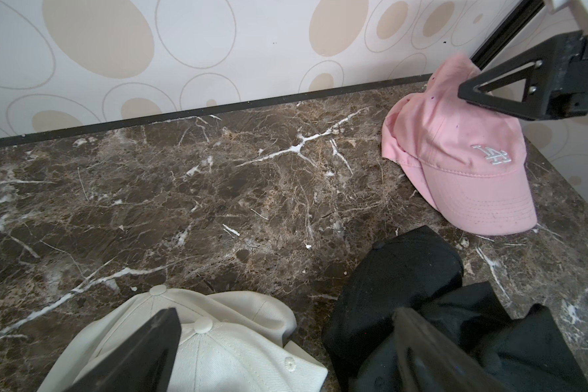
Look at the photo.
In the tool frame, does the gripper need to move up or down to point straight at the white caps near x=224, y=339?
Down.
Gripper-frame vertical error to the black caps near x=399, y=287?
8.6 cm down.
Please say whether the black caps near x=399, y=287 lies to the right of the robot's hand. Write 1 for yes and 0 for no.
1
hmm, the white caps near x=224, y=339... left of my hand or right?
Left.
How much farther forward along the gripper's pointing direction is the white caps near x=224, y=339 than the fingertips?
4.2 cm.
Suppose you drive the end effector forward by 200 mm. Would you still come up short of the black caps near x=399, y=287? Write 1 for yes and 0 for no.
0
